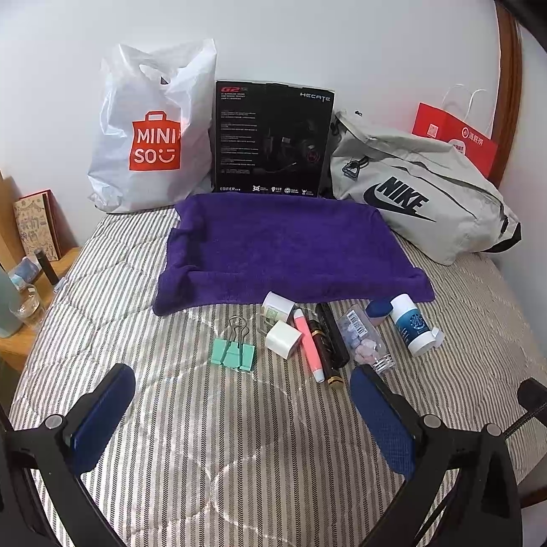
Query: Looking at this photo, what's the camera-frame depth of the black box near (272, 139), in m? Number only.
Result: 0.406
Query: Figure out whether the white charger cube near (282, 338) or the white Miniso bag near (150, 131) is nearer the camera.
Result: white charger cube
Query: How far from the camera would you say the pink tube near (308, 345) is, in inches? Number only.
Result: 10.1
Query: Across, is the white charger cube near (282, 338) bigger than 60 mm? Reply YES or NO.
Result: NO
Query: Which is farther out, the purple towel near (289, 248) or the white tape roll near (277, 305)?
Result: purple towel
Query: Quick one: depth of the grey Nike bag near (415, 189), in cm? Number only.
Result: 35.1
